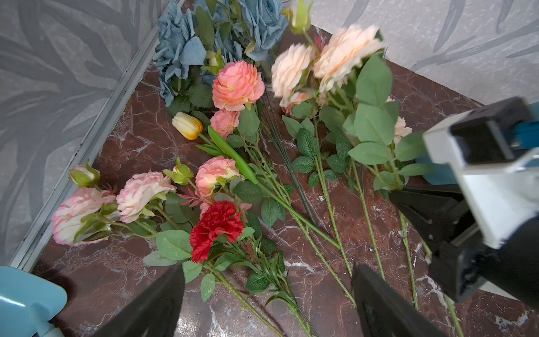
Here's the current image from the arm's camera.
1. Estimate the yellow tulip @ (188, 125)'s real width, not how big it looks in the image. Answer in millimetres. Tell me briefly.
The width of the yellow tulip @ (188, 125) is 31 mm.
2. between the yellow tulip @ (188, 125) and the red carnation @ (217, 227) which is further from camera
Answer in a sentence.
Of the yellow tulip @ (188, 125) and the red carnation @ (217, 227), the one with the larger depth is the yellow tulip.
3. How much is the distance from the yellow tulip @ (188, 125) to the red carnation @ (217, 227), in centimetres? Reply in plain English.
Straight-line distance, the yellow tulip @ (188, 125) to the red carnation @ (217, 227): 15.9 cm.
